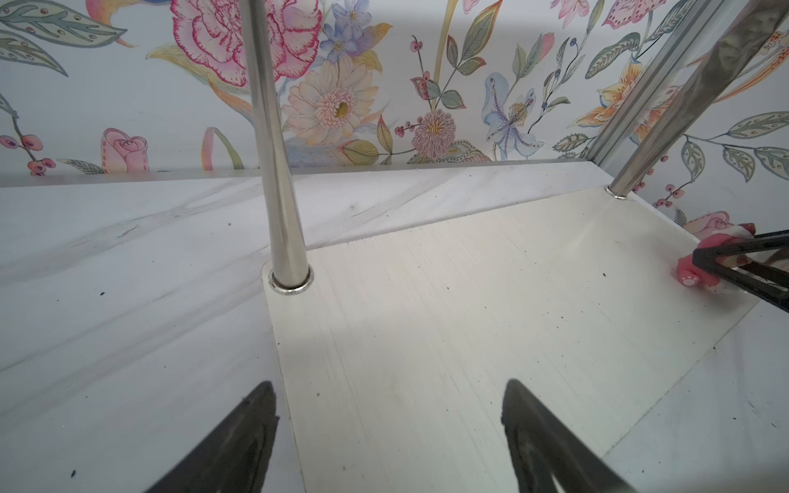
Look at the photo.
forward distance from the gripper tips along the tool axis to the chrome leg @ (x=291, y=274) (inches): 4
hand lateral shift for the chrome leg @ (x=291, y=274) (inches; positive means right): -3
